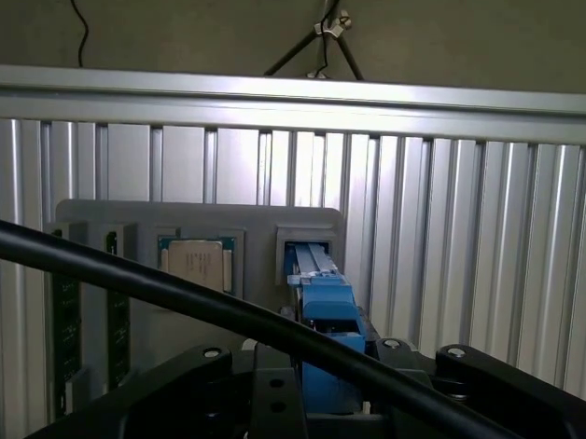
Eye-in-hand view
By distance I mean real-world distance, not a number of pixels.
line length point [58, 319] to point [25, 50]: 1.179m
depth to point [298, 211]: 0.266m
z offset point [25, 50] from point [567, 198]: 0.794m
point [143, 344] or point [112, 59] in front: point [143, 344]
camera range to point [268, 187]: 0.270m
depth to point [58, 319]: 0.245m
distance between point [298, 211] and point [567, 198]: 0.208m
